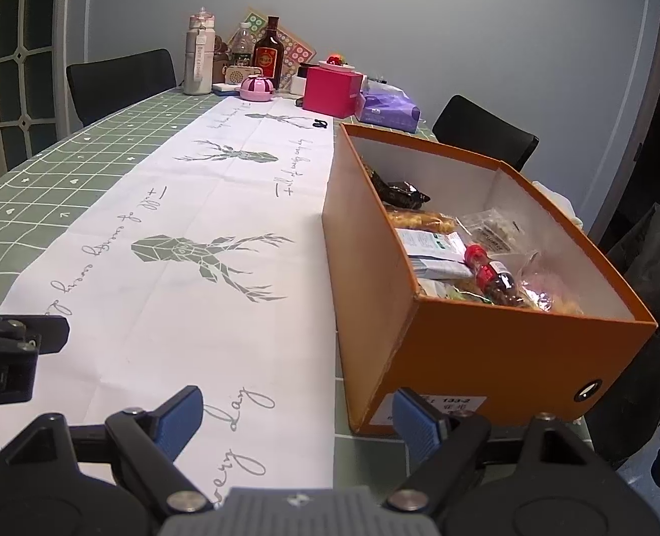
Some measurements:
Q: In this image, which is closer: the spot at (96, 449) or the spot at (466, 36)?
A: spot at (96, 449)
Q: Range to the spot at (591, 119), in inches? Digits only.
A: 42.3
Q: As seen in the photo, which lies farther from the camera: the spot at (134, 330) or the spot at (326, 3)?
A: spot at (326, 3)
